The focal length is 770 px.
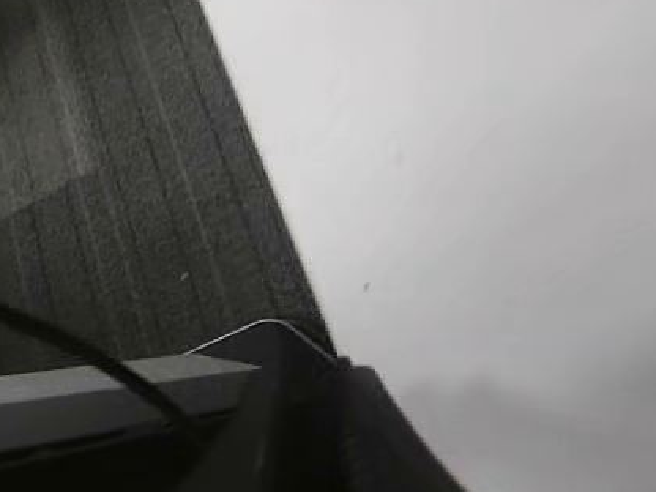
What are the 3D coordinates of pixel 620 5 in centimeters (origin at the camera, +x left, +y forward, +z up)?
(-6.5, 17.5, 5.3)

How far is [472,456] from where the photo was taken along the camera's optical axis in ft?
0.510

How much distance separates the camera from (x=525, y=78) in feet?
0.580

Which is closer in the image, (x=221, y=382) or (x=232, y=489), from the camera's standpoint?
(x=232, y=489)

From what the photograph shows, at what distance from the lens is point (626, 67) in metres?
0.170

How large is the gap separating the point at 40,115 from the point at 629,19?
1.193 meters

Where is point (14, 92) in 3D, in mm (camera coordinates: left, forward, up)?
(513, 1270, 252)

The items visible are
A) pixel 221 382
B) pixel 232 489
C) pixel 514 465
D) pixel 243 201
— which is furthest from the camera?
pixel 243 201

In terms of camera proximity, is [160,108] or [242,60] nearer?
[242,60]

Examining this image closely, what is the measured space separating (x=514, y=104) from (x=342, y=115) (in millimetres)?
41

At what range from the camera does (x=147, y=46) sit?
3.943 ft

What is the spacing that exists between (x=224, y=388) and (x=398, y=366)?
1.770 feet

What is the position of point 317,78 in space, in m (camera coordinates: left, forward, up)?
(0.003, 0.195, 0.042)

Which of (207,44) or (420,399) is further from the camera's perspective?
(207,44)

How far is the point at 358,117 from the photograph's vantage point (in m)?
0.188

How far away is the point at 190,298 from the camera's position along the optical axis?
3.381 ft

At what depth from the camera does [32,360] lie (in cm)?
109.1

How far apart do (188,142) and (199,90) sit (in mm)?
84

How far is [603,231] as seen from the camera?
0.162m

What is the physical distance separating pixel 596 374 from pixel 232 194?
3.045ft

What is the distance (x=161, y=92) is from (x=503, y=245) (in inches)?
41.79

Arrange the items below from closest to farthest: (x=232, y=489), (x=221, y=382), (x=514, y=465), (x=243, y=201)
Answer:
(x=232, y=489) < (x=514, y=465) < (x=221, y=382) < (x=243, y=201)

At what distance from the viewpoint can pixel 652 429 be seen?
0.147 m
